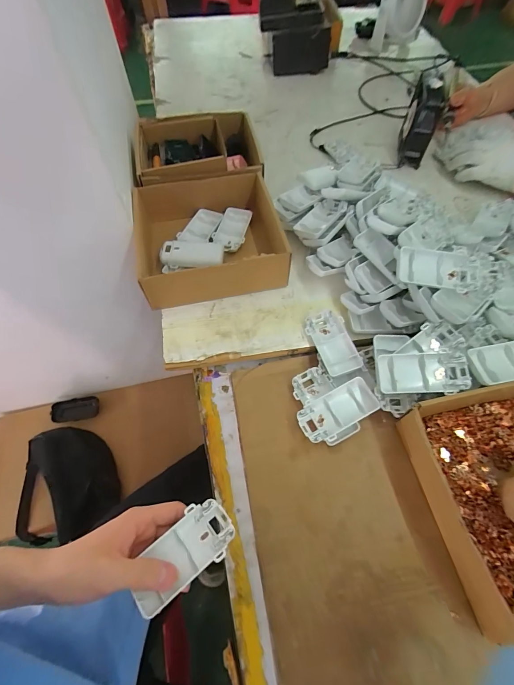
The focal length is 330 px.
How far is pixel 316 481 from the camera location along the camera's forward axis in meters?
0.373

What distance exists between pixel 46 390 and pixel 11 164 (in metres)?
0.576

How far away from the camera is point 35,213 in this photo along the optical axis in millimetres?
384

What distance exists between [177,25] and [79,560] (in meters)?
1.205

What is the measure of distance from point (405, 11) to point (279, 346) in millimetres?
1043

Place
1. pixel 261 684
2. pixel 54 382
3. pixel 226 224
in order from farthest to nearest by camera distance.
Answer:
pixel 54 382 → pixel 226 224 → pixel 261 684

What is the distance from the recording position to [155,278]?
1.389 ft

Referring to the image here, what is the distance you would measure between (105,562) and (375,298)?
0.409 meters

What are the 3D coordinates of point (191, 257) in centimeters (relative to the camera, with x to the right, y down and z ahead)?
(-9.7, -12.7, 49.2)

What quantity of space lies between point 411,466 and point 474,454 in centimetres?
7.1

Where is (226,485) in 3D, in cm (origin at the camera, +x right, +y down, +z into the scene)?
(-3.5, 16.6, 38.2)

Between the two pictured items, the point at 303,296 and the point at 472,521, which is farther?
the point at 303,296

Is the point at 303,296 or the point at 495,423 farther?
the point at 303,296

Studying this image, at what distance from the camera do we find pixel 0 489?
0.881 m

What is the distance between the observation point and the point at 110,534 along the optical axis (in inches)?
11.45

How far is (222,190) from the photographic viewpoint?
20.96 inches

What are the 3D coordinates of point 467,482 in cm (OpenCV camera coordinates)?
(22.2, 14.8, 34.5)

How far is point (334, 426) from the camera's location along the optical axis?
392mm

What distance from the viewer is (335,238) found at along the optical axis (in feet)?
1.665

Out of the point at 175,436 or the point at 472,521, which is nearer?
the point at 472,521

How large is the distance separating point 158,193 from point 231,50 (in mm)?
644

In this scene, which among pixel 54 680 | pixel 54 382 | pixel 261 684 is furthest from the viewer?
pixel 54 382

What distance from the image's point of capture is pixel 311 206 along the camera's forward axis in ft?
1.686
